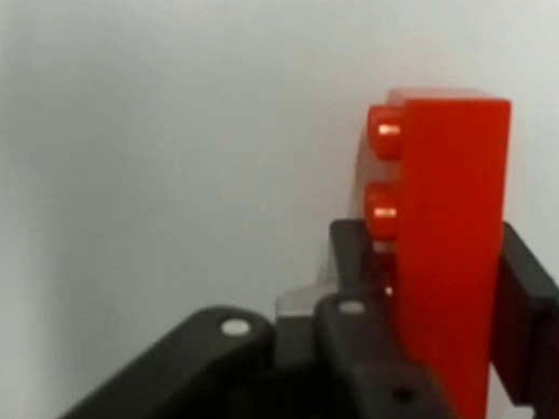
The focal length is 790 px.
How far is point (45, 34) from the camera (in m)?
0.165
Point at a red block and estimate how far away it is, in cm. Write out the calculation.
Pixel: (453, 240)
Edges: (373, 251), (499, 259)
Apparent span = √((499 - 373)² + (259 - 251)²) = 126 px
True span ≈ 2.4 cm
Depth = focal length × true span / apparent span = 790 × 2.4 / 126 = 15.0 cm
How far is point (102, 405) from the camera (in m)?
0.101
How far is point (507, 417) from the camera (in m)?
0.195
